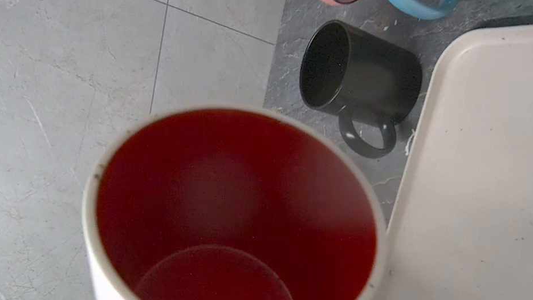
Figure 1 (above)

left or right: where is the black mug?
right
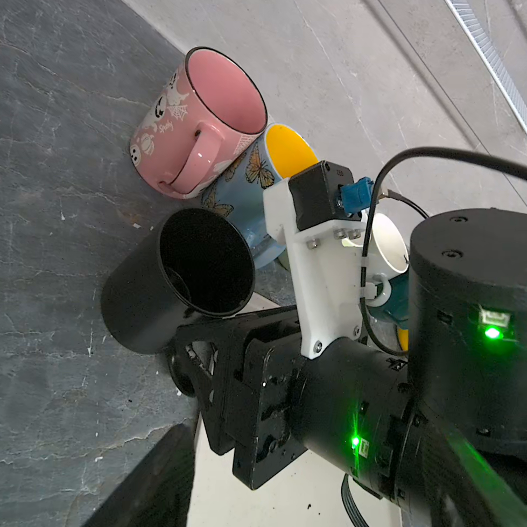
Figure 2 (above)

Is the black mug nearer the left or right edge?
left
